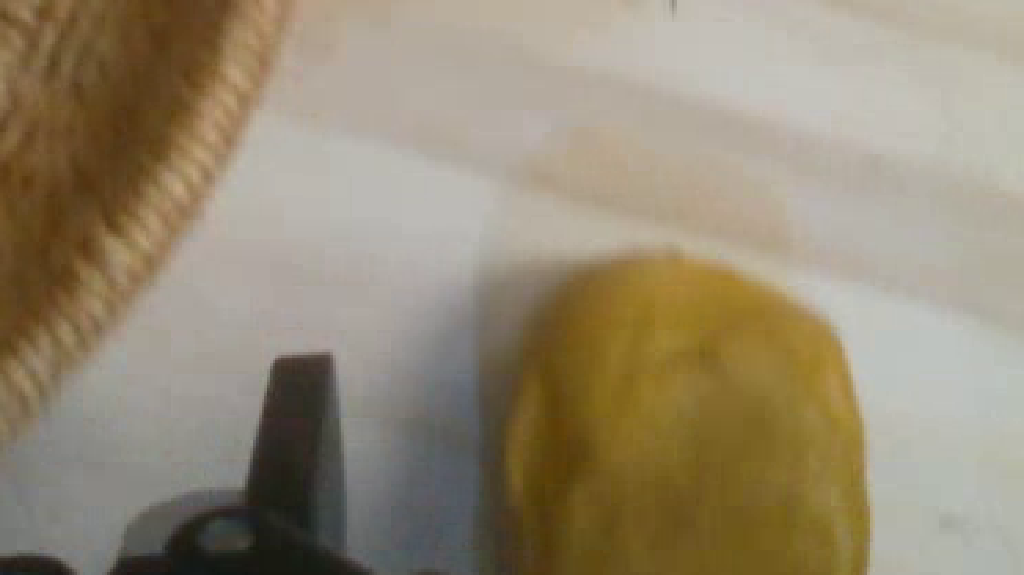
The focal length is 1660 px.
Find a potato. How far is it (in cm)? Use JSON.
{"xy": [681, 455], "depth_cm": 24.3}
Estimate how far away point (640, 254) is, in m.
0.266
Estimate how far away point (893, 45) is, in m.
0.298
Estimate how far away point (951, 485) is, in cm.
28.6
